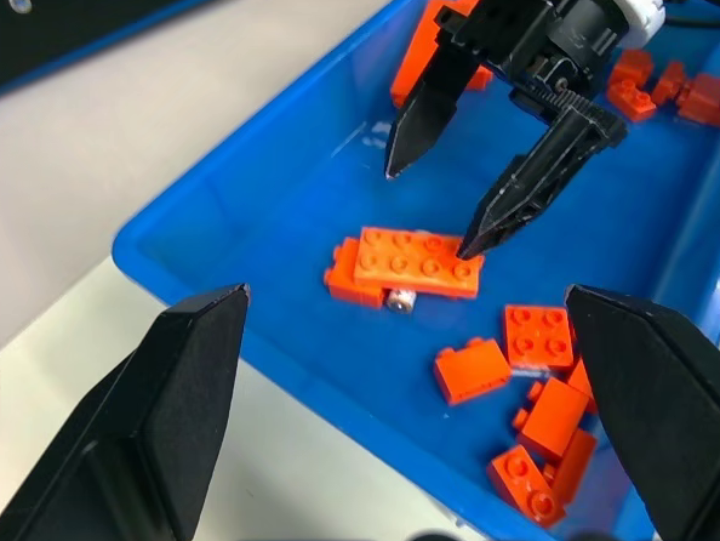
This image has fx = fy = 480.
depth reading for pixel (220, 241) ... 0.253 m
depth reading for pixel (567, 168) ... 0.186 m
depth reading for pixel (709, 51) ... 0.305 m
